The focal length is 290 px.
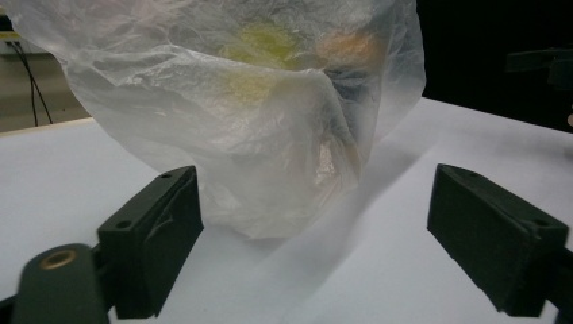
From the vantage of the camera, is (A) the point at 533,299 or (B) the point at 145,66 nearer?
(A) the point at 533,299

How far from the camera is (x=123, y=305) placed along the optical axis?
64 millimetres

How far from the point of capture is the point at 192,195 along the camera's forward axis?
3.45 inches

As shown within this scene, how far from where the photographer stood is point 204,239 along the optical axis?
0.764ft

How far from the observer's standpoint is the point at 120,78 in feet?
0.46

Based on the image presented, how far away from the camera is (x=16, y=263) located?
203 mm

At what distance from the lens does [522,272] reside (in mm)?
69

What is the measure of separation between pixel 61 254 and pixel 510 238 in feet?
0.33

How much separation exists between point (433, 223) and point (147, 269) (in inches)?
3.48

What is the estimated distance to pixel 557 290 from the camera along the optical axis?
68 mm

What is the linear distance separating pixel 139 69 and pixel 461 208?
149mm

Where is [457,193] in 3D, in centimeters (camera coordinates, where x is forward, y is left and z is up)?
(8.9, -5.2, -1.0)

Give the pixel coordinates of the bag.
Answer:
(257, 115)

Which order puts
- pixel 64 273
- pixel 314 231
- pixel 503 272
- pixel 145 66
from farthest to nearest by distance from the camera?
pixel 314 231 → pixel 145 66 → pixel 503 272 → pixel 64 273

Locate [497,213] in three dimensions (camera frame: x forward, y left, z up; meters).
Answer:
(0.074, -0.054, -0.013)

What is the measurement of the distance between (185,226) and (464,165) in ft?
1.21

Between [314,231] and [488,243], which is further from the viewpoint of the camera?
[314,231]

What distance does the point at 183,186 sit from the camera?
81 millimetres
